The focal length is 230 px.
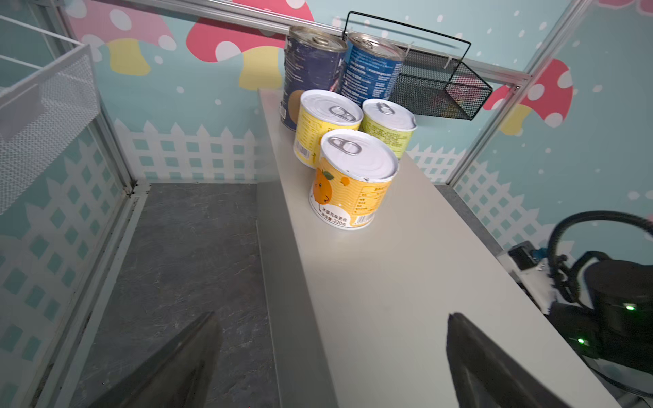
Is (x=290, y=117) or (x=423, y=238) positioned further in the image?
(x=290, y=117)

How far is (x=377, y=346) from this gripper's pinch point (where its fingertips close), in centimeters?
8.7

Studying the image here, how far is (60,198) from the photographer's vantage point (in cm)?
43.8

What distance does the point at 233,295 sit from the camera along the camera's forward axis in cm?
49.0

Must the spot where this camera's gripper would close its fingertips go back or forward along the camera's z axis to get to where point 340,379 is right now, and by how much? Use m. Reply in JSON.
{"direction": "forward", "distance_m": 0.047}

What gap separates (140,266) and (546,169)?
1.139 m

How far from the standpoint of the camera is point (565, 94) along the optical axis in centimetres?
67.8

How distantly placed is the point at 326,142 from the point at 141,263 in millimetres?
523

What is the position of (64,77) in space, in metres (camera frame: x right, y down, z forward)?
(-0.273, -0.114, 0.233)

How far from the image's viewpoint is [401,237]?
236 mm

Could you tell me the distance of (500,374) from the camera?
65 millimetres

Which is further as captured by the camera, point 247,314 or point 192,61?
point 192,61

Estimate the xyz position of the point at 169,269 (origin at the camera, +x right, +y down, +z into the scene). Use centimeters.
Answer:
(-35.2, 14.8, 49.5)

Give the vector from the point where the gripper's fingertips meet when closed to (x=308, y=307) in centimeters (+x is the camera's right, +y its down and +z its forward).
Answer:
(-1.7, 3.0, 8.4)

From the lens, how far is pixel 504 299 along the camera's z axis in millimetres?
213

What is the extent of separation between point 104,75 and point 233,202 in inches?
14.67

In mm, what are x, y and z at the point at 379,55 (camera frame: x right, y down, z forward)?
(60, -165, 287)

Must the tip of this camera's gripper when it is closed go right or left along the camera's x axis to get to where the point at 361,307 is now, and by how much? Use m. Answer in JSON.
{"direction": "right", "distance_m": 0.024}

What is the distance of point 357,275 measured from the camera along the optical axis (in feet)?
0.633

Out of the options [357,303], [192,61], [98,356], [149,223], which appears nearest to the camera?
[357,303]

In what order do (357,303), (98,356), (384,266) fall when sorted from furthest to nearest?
(98,356) > (384,266) > (357,303)

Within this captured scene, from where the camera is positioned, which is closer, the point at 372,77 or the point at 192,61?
the point at 372,77

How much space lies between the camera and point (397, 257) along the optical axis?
0.712ft

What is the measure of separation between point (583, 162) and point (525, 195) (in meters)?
0.169

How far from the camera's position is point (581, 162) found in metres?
0.648

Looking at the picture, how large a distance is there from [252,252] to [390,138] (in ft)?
1.453

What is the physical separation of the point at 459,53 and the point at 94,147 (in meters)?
0.980
